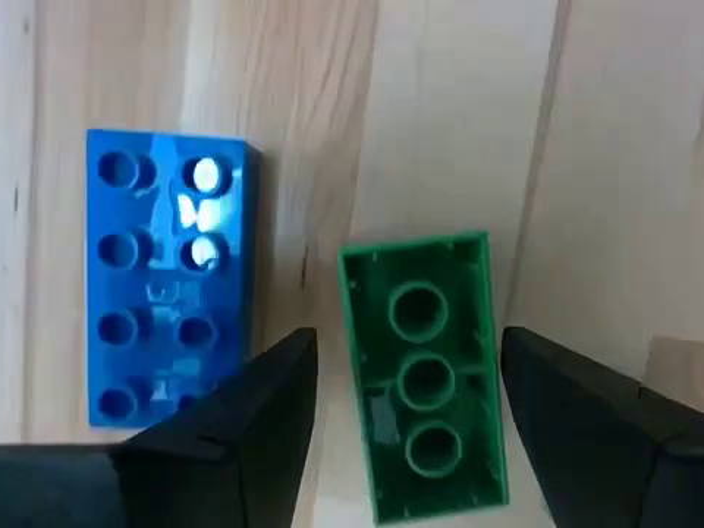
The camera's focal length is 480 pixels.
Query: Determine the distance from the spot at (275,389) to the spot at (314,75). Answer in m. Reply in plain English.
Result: The spot at (314,75) lies at a distance from the spot at (275,389) of about 0.077 m.
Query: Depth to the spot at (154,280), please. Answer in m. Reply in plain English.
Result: The camera is separated from the spot at (154,280) by 0.099 m.
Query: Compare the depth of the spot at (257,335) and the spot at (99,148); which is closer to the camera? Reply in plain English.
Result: Of the spot at (257,335) and the spot at (99,148), the one in front from the camera's view is the spot at (99,148).
